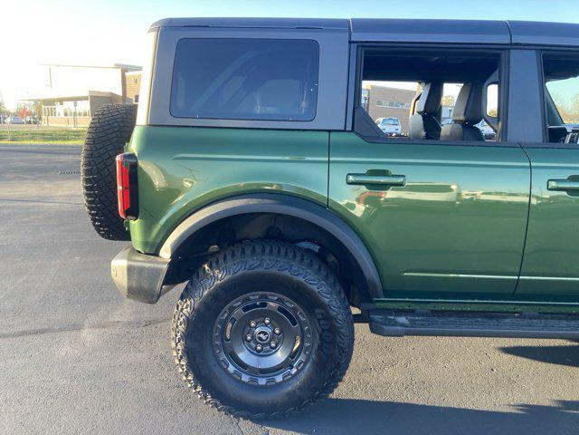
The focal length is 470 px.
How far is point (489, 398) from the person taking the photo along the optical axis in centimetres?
312

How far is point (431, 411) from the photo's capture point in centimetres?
297

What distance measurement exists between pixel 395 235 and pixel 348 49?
117cm

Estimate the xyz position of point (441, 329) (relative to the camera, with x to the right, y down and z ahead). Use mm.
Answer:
(892, 658, 2758)

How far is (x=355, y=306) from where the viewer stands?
3.28 metres

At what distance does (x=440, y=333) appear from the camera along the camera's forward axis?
9.04ft

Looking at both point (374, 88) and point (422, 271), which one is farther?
point (374, 88)

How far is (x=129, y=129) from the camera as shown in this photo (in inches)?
131

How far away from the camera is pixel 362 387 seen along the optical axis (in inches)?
128

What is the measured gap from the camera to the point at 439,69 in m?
4.02

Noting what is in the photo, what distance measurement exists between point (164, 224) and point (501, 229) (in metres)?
2.03

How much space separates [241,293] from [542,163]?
6.41 ft

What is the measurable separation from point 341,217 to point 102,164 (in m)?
1.64

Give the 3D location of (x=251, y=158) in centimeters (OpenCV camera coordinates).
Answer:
(-22, -35, 280)

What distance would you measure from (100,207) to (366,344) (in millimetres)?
2303

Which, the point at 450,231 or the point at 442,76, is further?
the point at 442,76

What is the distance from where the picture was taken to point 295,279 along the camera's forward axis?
2.76 metres

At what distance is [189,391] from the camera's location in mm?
3160

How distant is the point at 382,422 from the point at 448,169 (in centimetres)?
159

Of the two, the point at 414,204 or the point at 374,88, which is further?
the point at 374,88

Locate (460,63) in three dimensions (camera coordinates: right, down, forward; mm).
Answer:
(1329, -1195, 3652)
